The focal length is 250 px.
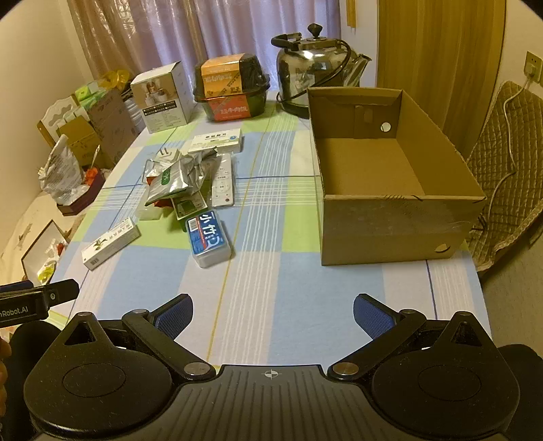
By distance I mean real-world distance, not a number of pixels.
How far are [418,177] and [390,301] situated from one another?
270 mm

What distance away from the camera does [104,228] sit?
0.462 meters

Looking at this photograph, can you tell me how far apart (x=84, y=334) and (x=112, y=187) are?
607 millimetres

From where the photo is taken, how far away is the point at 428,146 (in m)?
0.369

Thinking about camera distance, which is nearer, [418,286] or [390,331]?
[390,331]

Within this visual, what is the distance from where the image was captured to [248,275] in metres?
0.358

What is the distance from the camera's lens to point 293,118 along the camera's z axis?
62.0 cm

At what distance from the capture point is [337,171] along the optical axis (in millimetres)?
468

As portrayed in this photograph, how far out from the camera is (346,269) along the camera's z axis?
0.344 m

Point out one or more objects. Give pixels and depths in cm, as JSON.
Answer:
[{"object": "white remote", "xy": [223, 180], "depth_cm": 47.5}, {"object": "long white carton", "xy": [110, 246], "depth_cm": 39.9}, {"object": "blue-labelled plastic case", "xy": [209, 239], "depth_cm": 36.7}, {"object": "cardboard box", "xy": [390, 217], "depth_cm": 26.5}, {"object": "counter", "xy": [258, 305], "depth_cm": 32.8}, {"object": "foil pouch", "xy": [173, 178], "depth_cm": 38.1}]

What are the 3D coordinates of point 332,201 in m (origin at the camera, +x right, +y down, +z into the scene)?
(0.062, -0.035, 0.253)

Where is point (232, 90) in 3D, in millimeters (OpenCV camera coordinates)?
(-96, -361, 556)

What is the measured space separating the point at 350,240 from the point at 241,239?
0.174 m

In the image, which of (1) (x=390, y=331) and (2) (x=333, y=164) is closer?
(1) (x=390, y=331)

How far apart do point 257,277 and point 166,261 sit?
15.7 cm

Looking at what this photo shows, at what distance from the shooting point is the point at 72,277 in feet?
1.280

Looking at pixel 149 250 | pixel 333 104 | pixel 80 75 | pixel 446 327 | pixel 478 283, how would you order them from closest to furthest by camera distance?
pixel 446 327 < pixel 478 283 < pixel 149 250 < pixel 333 104 < pixel 80 75

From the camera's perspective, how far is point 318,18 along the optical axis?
41.89 inches
